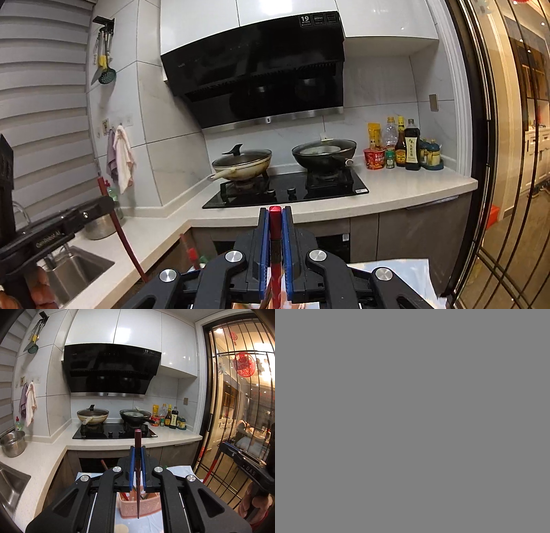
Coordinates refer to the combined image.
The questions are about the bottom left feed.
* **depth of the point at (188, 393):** 123 cm
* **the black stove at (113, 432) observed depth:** 97 cm
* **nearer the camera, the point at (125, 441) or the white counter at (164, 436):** The point at (125, 441)
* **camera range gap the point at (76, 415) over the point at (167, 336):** 33 cm
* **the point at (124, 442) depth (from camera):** 81 cm
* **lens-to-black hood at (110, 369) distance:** 84 cm
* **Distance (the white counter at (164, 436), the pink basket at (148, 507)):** 75 cm
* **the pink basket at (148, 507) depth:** 28 cm
